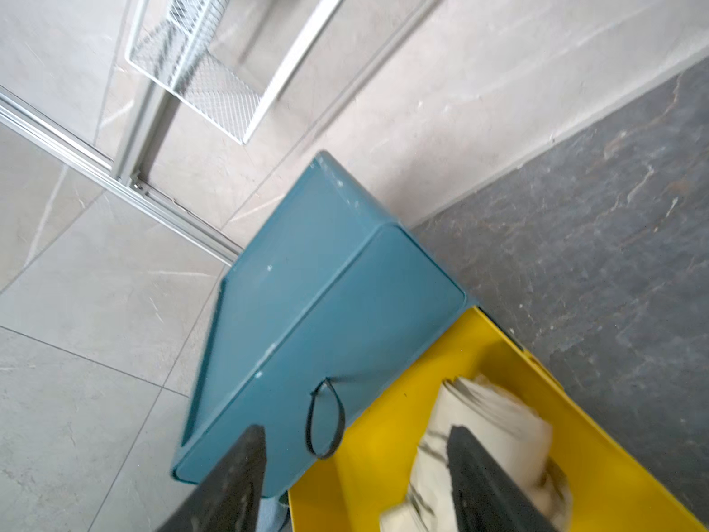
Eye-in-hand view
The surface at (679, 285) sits 228mm from the camera.
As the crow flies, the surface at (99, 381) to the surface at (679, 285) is 711mm.
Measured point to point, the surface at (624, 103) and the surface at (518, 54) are 136mm apart.
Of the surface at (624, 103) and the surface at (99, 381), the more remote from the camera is the surface at (99, 381).
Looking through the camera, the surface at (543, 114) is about 397mm away.
